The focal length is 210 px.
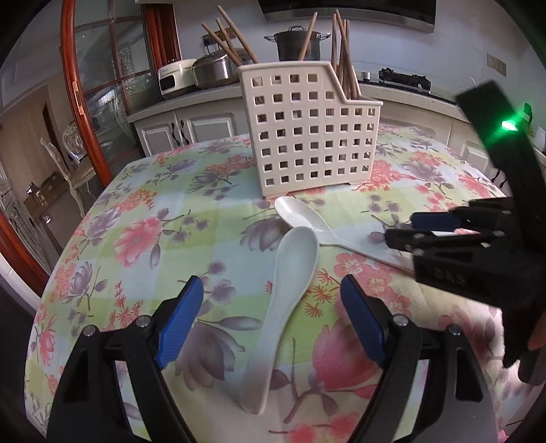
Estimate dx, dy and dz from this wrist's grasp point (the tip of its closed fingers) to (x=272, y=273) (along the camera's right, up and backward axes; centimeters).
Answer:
(0.0, -0.5, -4.0)

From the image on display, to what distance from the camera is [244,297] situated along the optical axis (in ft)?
0.511

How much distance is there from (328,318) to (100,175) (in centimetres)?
136.9

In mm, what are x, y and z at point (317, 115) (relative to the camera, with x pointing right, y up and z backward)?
(45, 108, -184)

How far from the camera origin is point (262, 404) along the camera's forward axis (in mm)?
93

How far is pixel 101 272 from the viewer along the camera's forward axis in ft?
0.601

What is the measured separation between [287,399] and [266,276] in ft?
0.323

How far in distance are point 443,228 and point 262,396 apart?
19.8cm

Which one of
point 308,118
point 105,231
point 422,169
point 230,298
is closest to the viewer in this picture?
point 230,298

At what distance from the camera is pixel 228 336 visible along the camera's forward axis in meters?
0.133

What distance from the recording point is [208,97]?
2.295ft

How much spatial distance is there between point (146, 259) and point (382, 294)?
22.7cm

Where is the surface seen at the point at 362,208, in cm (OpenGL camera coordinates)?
(10.0, 1.8, -21.8)

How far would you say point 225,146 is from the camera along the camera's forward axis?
0.402 m

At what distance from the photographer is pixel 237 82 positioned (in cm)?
90.8

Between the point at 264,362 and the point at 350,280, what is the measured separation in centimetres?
7.7

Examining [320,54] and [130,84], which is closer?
[320,54]

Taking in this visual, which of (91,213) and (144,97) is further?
(144,97)

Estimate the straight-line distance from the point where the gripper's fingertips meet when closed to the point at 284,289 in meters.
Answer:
0.030

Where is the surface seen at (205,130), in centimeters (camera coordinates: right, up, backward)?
(-29.6, 42.0, -83.7)

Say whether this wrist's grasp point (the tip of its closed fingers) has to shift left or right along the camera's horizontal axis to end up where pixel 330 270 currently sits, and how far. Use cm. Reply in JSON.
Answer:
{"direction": "right", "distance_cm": 4.8}

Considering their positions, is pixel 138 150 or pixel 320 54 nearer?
pixel 320 54

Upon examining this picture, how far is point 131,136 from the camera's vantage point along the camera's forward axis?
112.3 centimetres

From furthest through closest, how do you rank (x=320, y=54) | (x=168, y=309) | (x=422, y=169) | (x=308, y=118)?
1. (x=320, y=54)
2. (x=422, y=169)
3. (x=308, y=118)
4. (x=168, y=309)

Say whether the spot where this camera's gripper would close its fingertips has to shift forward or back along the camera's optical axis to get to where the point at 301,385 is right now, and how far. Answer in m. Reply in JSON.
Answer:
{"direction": "back", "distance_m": 0.028}

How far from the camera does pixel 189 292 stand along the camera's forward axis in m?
0.102

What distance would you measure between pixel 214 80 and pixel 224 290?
1056mm
